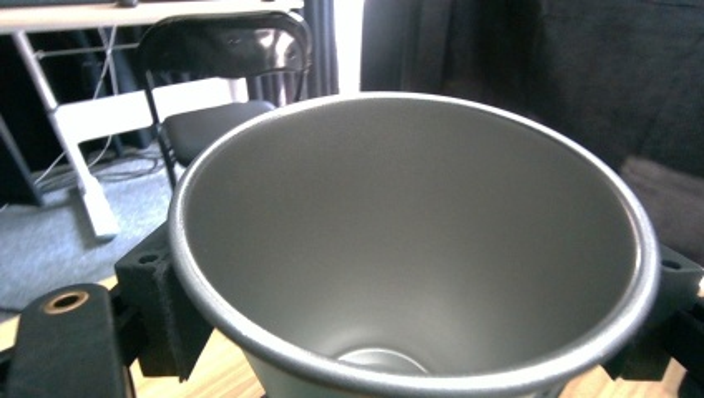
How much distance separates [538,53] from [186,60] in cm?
103.8

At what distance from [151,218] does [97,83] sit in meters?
0.708

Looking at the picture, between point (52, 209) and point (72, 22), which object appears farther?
point (52, 209)

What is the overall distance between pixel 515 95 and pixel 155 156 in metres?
1.761

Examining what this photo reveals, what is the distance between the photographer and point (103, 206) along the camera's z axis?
1499 millimetres

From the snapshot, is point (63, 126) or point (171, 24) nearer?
point (171, 24)

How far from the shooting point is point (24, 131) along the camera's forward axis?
5.135ft

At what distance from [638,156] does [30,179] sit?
198.9 centimetres

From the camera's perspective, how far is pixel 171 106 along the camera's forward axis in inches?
62.92

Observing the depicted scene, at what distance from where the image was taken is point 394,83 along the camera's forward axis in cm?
134.5

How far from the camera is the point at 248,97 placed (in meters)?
1.953

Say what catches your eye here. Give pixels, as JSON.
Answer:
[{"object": "metal cup", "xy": [415, 249]}]

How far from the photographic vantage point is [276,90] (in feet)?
6.520

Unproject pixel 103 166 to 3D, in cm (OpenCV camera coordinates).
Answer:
(-126.4, -16.3, 182.9)

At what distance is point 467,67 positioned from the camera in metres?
1.336

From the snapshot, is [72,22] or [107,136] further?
[107,136]

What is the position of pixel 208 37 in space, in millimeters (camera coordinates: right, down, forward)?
(-348, -395, 876)

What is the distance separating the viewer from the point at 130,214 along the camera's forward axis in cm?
149.6
